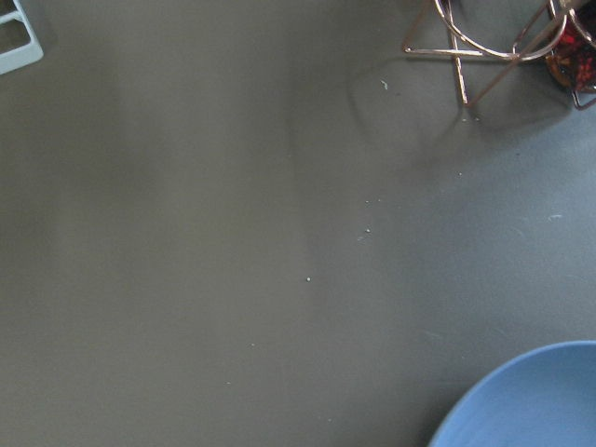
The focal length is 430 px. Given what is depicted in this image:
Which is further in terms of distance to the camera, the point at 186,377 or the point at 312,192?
the point at 312,192

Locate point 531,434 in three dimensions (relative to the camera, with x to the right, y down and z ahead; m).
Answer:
(0.133, 0.119, 0.247)

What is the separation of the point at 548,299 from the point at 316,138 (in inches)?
7.04

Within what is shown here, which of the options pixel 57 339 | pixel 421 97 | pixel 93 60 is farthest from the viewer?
pixel 421 97

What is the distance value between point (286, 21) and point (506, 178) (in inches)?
7.25

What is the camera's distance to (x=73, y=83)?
0.268m

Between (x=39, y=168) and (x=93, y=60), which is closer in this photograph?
(x=39, y=168)

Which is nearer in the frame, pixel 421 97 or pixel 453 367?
pixel 453 367

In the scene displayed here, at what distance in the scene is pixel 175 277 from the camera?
0.806 ft

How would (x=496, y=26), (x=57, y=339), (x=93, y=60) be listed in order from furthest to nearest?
1. (x=496, y=26)
2. (x=93, y=60)
3. (x=57, y=339)

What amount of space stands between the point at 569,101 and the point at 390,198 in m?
0.162

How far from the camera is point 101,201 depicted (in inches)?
9.89

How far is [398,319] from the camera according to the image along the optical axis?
25.6 centimetres

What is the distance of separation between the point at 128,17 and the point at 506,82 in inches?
10.44

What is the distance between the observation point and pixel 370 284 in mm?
259

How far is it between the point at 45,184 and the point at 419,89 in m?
0.246

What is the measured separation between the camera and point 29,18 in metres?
0.276

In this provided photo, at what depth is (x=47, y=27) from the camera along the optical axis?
276 mm

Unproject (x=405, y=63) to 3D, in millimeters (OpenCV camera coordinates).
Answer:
(75, -114, 304)

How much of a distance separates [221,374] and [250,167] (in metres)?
0.123

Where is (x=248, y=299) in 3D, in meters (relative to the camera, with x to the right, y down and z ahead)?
(-0.029, 0.042, 0.248)

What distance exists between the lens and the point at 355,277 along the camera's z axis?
259 mm

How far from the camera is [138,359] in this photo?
23.2cm
